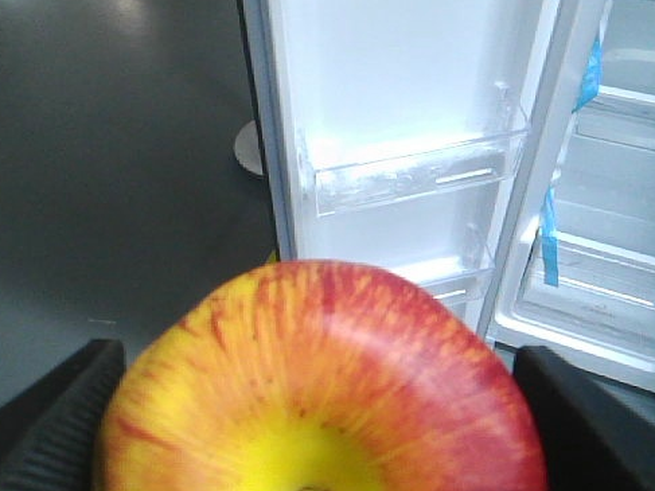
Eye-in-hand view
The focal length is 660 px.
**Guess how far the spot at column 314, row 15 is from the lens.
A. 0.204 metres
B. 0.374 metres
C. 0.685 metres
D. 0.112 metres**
C

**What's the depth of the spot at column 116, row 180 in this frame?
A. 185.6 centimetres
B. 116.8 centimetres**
A

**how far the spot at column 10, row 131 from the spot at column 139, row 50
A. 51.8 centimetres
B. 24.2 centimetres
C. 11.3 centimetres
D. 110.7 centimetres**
A

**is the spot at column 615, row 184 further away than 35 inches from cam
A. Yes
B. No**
A

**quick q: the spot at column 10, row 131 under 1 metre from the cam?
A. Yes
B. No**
B

